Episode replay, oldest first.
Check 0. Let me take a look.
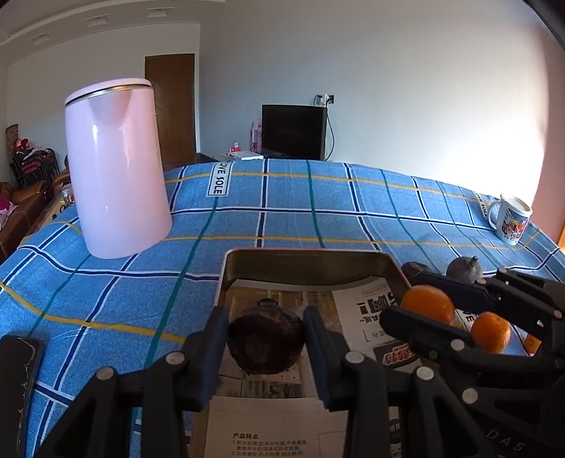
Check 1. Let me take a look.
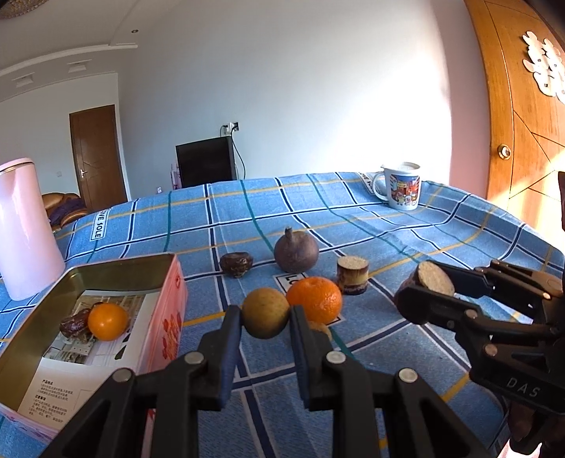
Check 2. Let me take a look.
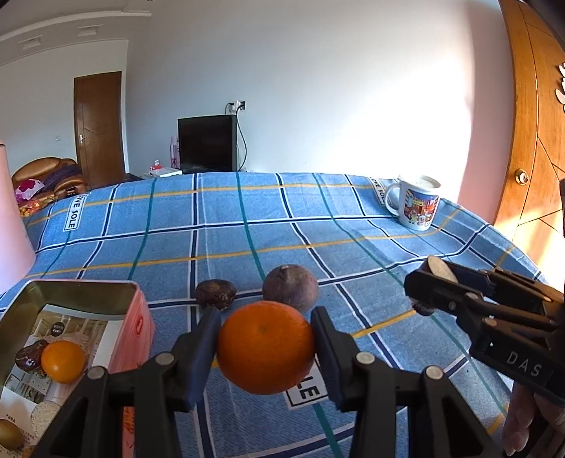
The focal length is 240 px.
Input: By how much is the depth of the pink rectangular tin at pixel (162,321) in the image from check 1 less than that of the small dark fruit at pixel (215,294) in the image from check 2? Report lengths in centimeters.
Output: 5.7
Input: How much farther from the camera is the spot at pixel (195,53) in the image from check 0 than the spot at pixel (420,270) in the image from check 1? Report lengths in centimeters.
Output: 308.8
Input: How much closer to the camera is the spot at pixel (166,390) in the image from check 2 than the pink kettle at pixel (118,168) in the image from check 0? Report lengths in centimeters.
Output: 16.2
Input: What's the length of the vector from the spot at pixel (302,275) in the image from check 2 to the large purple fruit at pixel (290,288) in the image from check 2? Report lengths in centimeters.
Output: 1.6
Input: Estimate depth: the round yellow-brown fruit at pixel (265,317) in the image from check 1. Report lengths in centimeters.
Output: 10.6
